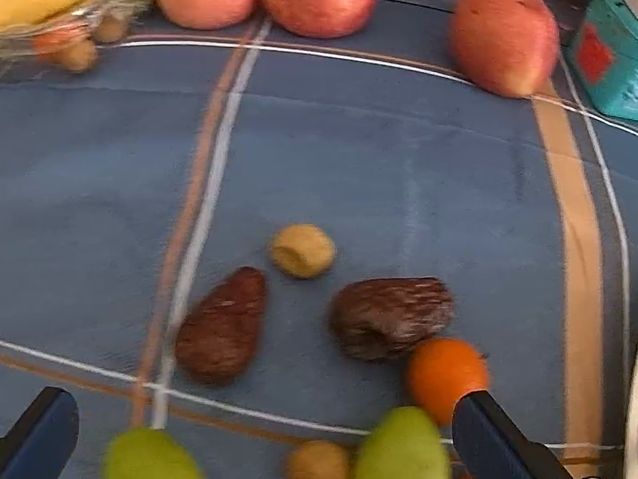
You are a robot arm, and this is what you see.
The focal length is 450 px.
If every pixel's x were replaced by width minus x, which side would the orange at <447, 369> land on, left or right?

Left

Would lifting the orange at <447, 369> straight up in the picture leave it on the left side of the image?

No

